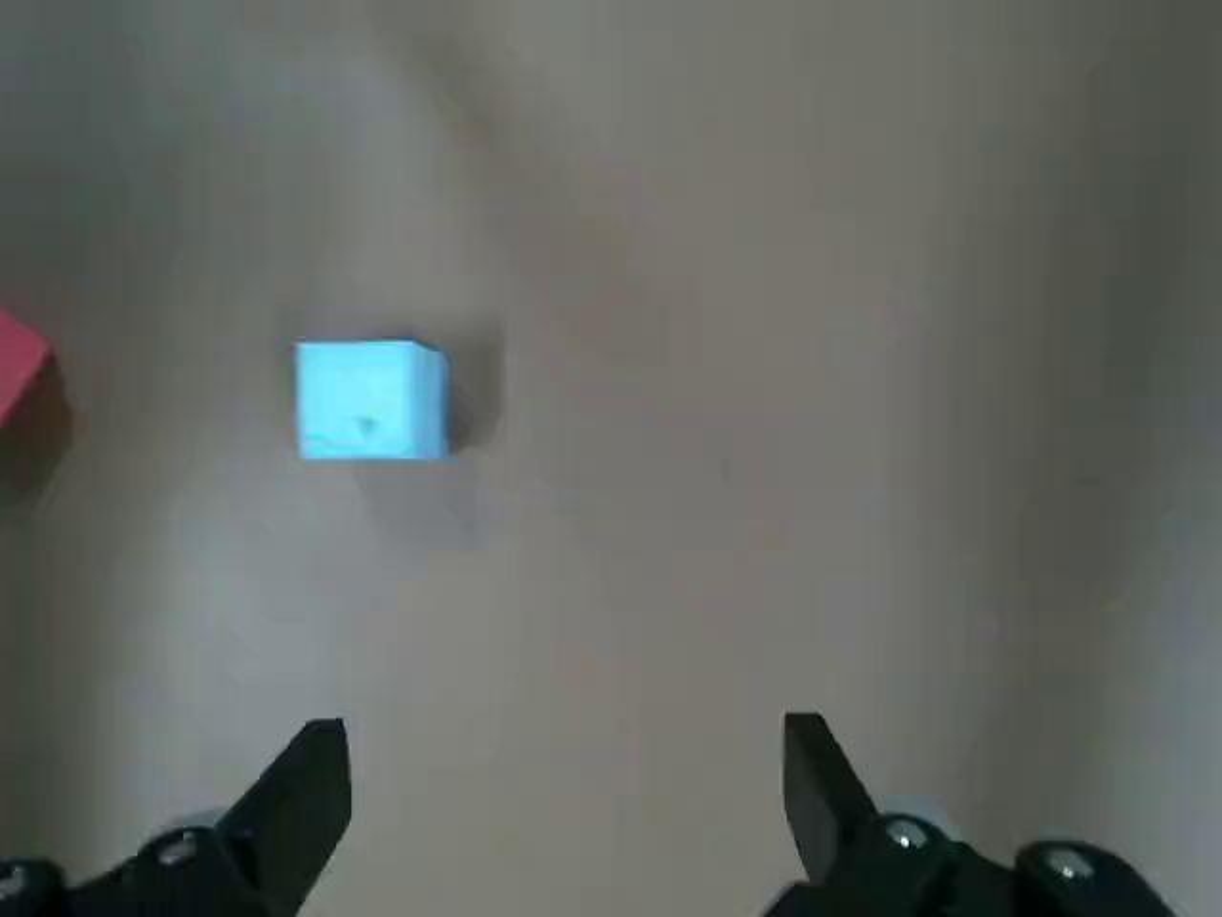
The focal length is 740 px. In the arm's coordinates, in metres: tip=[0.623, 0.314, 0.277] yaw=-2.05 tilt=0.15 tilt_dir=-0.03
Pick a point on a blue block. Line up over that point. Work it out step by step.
Blue block: pixel (371, 396)
Going straight down, the gripper lands at: (631, 563)
Gap right in the picture ~ -0.128 m
Gap up in the picture ~ 0.093 m
Picture right, in the arm's axes = (cos(yaw), sin(yaw)) = (cos(-2.05), sin(-2.05)) = (-0.461, -0.887)
Picture up, in the arm's axes = (-sin(yaw), cos(yaw)) = (0.887, -0.461)
Move = gap right * picture right + gap up * picture up = -0.128 * (-0.461, -0.887) + 0.093 * (0.887, -0.461) = (0.141, 0.071) m
New position = tip + move = (0.623, 0.314) + (0.141, 0.071) = (0.764, 0.385) m
Distance to move = sqrt(0.141**2 + 0.071**2) = 0.158 m
Lined up already (within 0.02 m)? 0.158 >= 0.02, so no
